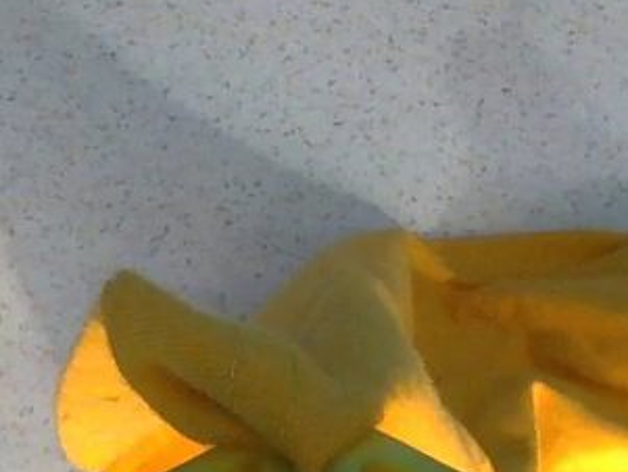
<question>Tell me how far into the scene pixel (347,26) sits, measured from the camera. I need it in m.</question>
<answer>Roughly 0.467 metres</answer>
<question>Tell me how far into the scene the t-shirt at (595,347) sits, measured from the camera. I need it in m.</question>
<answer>Roughly 0.357 metres</answer>
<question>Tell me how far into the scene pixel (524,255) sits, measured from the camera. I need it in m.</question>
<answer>Roughly 0.425 metres</answer>
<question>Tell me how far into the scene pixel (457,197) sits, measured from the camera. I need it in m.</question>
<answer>Roughly 0.445 metres</answer>
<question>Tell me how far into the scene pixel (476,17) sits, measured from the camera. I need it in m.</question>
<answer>Roughly 0.480 metres</answer>
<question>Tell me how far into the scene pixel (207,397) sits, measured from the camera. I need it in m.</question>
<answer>Roughly 0.092 metres</answer>
